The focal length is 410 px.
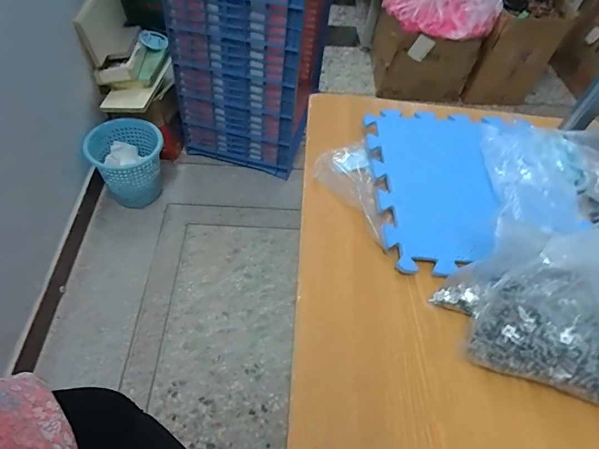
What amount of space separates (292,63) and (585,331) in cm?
111.9

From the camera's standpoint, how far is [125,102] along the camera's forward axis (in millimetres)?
1482

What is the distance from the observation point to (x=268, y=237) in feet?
4.93

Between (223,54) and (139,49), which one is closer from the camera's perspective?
(223,54)

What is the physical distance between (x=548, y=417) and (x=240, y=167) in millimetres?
1442

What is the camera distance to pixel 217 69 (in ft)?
4.61

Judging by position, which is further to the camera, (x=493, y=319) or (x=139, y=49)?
(x=139, y=49)

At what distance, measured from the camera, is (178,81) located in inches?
59.16

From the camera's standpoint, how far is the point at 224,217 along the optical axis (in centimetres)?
154.5

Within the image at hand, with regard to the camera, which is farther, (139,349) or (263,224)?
(263,224)

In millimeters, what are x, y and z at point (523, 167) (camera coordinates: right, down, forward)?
(314, -81, 607)

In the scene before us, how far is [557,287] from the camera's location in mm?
442

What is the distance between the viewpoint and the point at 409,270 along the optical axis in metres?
0.52

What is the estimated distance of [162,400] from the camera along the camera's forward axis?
111.8cm

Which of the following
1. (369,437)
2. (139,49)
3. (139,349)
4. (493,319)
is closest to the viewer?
(369,437)

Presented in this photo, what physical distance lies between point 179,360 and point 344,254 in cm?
85.5

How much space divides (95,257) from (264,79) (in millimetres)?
838

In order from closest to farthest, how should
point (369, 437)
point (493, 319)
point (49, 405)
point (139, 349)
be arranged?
1. point (49, 405)
2. point (369, 437)
3. point (493, 319)
4. point (139, 349)

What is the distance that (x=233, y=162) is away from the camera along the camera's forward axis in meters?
1.73

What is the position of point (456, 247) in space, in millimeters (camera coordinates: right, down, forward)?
(196, 29, 537)

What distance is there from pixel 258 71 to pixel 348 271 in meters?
1.03

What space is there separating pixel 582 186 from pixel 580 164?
3.3cm

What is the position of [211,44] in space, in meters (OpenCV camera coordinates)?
(-0.302, -0.613, 1.387)
